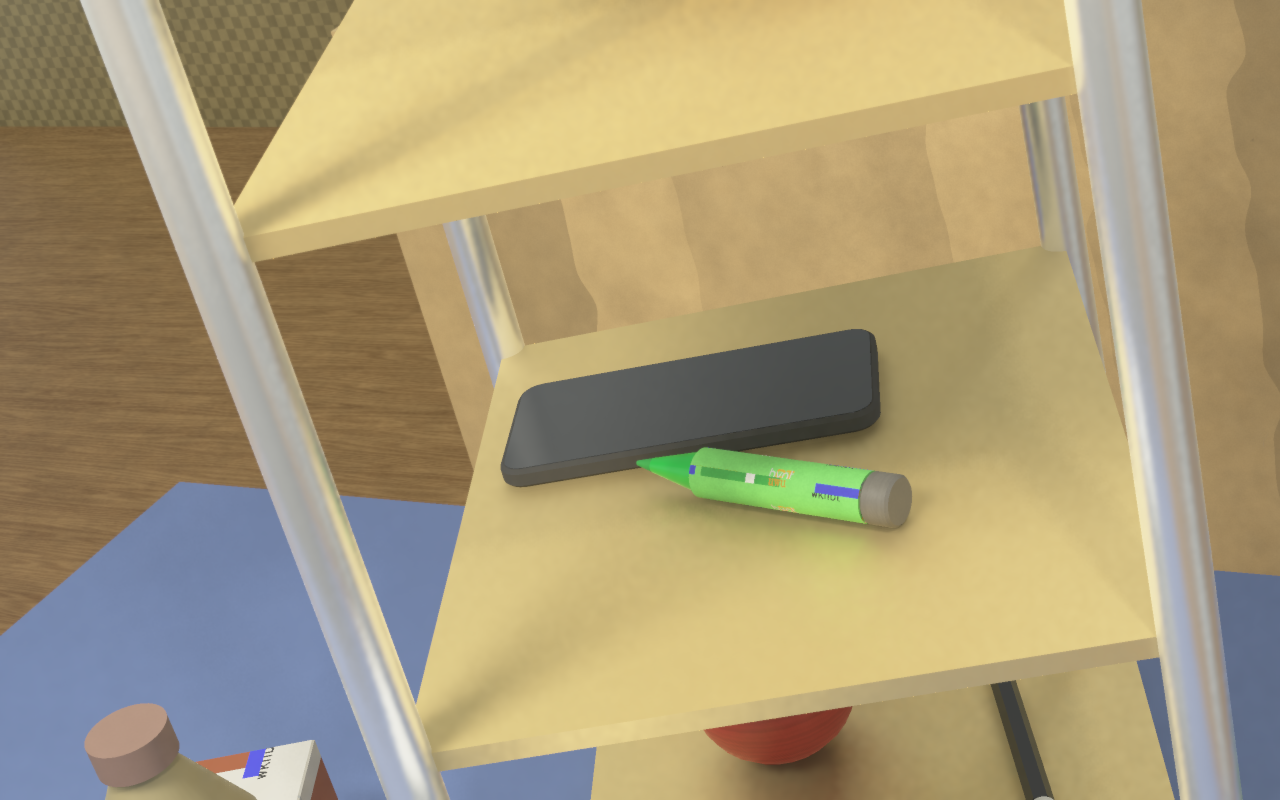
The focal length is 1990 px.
How far should the jaws open to grab the marker located at (x=789, y=485), in centimetres? 1.8 cm
How far off is the phone from whoever took this picture, in centimetres? 76.3 cm
What depth does the camera see the marker located at (x=789, y=485) at, in centimetres? 68.4 cm
